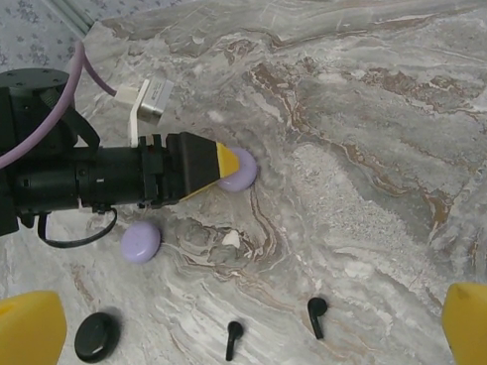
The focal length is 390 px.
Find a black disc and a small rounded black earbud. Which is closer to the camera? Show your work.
Black disc: pixel (99, 331), depth ~ 39.4 cm
Small rounded black earbud: pixel (317, 306), depth ~ 32.4 cm
Depths: 32.4 < 39.4
Closer to the camera: small rounded black earbud
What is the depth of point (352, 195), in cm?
37.1
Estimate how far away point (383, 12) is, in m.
0.48
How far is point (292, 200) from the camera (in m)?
0.40
